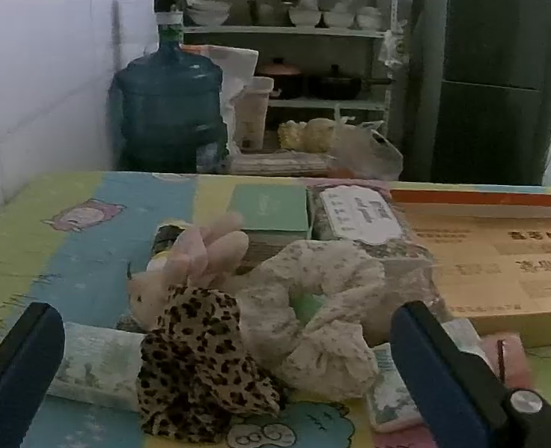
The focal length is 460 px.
Of the green box located at (272,211) and the leopard-print scrunchie located at (201,362), the one farther from the camera is the green box.
A string stretched from the wipes pack located at (357,216) to the fridge located at (481,53) would measure 185 cm.
A straight line from the pink plush toy located at (192,256) to the leopard-print scrunchie located at (201,362) would be 7 cm long.
The spot at (171,91) is farther from the camera than the pink plush toy located at (192,256) by 75 cm.
Between the fridge located at (481,53) and the cream floral scrunchie located at (324,317), the nearer to the camera turns out to be the cream floral scrunchie.
Depth-wise, the spot at (329,103) exceeds the wipes pack located at (357,216) by 172 cm.
Between the spot at (354,234) and the spot at (228,326), the one that lies farther from the camera is the spot at (354,234).
From the look of it, the spot at (49,79) is 65 cm from the camera.
